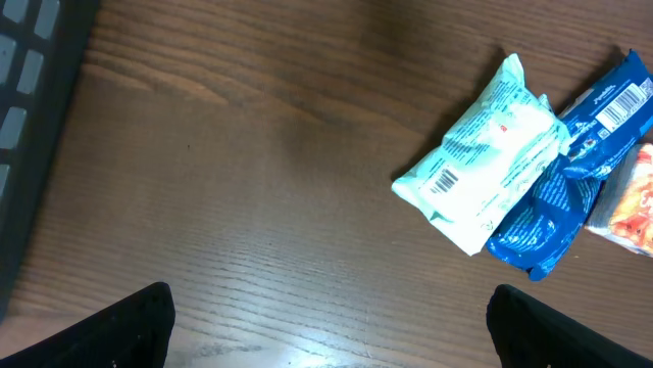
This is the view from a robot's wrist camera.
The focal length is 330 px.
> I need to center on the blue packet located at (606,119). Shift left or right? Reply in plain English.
The blue packet located at (606,119)? right.
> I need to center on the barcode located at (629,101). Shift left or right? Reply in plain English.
The barcode located at (629,101)? right.
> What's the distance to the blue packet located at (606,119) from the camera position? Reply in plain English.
I'd estimate 23.9 cm.
